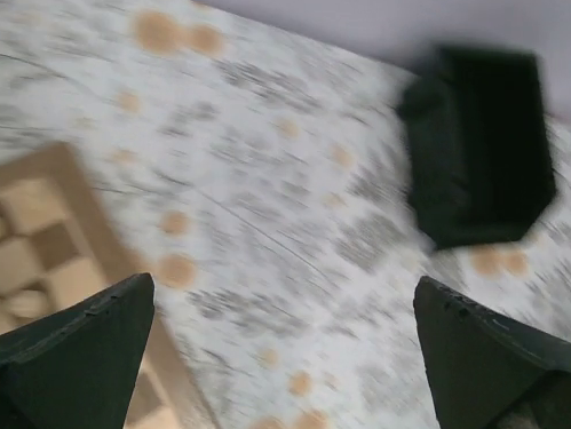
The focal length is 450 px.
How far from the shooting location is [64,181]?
317 millimetres

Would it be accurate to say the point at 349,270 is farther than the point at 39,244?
Yes

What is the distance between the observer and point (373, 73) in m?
0.449

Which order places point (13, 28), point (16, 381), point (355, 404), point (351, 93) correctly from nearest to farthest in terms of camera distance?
point (16, 381) < point (13, 28) < point (355, 404) < point (351, 93)

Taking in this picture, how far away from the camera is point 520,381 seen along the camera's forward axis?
80 millimetres

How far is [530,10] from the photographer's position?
1.214 ft

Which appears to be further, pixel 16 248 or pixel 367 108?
pixel 367 108

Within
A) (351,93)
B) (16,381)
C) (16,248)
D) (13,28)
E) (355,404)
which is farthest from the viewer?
(351,93)

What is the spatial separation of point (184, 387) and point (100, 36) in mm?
285

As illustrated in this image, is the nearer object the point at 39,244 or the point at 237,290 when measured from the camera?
the point at 39,244

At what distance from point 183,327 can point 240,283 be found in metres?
0.059

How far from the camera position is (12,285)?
296mm

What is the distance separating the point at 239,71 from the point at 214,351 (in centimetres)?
24.3

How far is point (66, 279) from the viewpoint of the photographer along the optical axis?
1.011 ft

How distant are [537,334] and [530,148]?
389mm

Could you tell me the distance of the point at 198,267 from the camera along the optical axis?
1.198 ft

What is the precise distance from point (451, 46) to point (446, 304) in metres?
0.330

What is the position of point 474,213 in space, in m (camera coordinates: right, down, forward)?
(0.188, -0.001, 0.443)

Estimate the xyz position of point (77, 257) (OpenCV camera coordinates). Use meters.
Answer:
(-0.147, 0.031, 0.312)

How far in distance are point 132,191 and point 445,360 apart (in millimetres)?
296

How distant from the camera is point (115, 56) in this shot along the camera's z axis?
365 millimetres

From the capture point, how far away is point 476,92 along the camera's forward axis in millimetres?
456

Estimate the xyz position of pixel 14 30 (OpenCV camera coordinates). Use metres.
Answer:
(-0.208, -0.141, 0.343)
